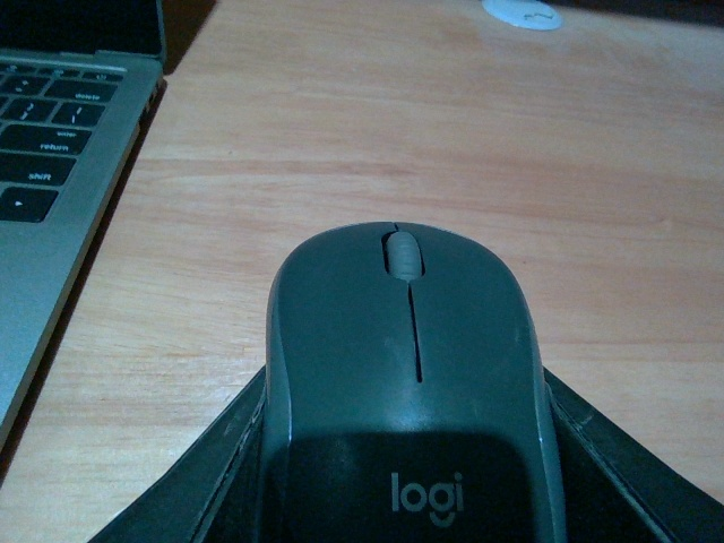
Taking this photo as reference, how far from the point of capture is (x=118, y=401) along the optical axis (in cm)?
12.4

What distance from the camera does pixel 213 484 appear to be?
0.208 ft

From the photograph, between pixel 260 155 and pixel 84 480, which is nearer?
pixel 84 480

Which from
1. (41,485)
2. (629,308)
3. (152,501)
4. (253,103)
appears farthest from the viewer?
(253,103)

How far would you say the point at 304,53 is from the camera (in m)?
0.27

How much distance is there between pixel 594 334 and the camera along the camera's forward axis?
16.4 cm

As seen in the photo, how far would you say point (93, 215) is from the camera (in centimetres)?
15.2

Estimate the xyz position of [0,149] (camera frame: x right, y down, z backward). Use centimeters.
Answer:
(-13.5, -4.7, -16.6)

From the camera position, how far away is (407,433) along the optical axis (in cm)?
7.2

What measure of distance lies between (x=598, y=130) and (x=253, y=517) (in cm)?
27.4

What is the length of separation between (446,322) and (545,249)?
0.12 m

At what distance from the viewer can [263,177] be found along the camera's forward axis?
19.3 centimetres

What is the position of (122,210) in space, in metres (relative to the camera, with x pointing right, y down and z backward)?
(-0.090, -0.025, -0.169)

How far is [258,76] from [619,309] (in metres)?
0.21

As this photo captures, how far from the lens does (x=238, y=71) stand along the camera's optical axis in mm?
246

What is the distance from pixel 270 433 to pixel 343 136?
174mm
